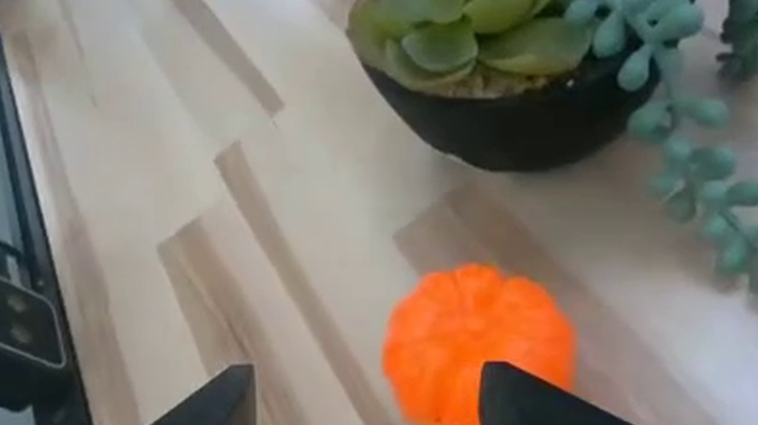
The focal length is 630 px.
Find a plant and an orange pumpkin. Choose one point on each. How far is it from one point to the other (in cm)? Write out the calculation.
Plant: pixel (451, 24), depth ≈ 16.7 cm
Orange pumpkin: pixel (476, 316), depth ≈ 16.8 cm
Gap in the image plane ≈ 7.9 cm
Depth gap = 16.8 - 16.7 = 0.1 cm
Straight-line distance = sqrt(gap in the image plane^2 + depth gap^2) = sqrt(7.9^2 + 0.1^2) = 7.9 cm
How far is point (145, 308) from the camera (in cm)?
27.7
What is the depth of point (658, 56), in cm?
15.8
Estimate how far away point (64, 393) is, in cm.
26.8
